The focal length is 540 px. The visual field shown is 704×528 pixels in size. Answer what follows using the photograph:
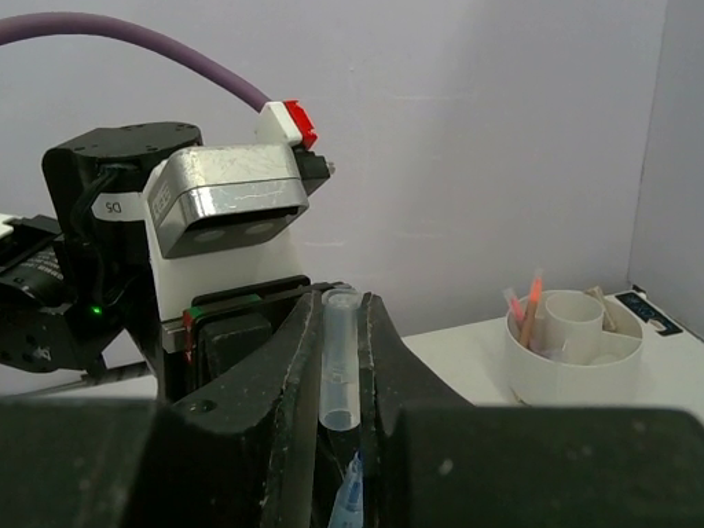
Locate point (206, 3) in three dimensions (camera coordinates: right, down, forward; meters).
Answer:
(-0.157, -0.282, 0.575)

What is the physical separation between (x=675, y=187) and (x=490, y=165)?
258 millimetres

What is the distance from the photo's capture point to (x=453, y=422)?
34 millimetres

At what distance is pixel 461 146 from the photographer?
27.79 inches

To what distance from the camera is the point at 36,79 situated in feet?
1.879

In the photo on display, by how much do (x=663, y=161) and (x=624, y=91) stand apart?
0.371ft

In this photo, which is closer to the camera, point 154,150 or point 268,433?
point 268,433

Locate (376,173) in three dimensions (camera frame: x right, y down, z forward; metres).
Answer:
(0.032, -0.118, 0.702)

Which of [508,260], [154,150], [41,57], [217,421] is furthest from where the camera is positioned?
[508,260]

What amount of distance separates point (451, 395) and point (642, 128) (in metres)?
0.801

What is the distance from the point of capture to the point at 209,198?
15.7 centimetres

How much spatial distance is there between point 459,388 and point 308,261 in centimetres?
25.9

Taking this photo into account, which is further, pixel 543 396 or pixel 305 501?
pixel 543 396

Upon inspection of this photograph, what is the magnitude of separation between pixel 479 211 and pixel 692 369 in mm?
333

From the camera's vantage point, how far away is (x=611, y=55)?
68.8 centimetres

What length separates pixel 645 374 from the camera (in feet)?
2.152

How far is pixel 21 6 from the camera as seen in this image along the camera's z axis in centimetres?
54.3

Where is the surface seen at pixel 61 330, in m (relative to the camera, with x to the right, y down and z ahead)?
(-0.142, 0.032, 0.266)

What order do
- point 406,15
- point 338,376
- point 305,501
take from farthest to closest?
point 406,15
point 338,376
point 305,501

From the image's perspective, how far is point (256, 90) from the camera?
0.673 ft

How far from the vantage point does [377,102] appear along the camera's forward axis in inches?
26.00

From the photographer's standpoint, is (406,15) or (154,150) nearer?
(154,150)

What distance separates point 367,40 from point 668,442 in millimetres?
653
